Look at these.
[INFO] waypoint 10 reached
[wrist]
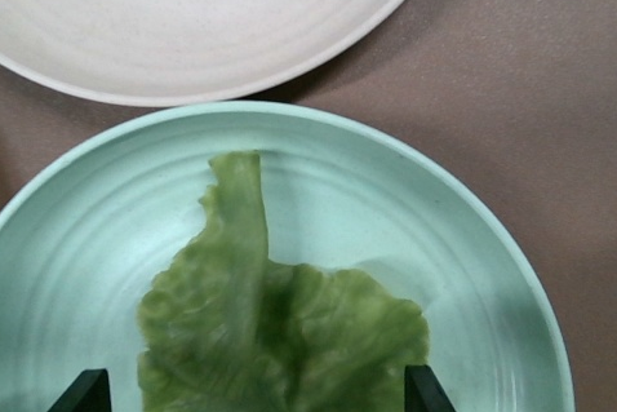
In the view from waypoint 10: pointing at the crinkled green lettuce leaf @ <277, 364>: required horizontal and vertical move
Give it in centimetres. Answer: 0.6 cm right, 0.4 cm up
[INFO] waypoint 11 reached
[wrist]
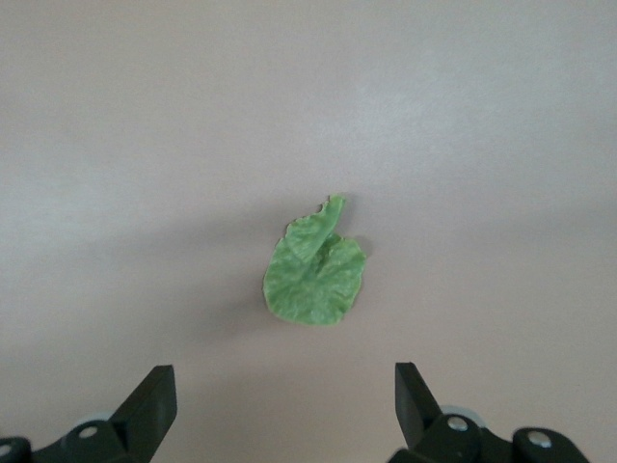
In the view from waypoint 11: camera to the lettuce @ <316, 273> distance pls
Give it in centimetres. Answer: around 39.8 cm
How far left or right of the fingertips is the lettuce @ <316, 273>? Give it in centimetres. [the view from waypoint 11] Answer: 1.9 cm right
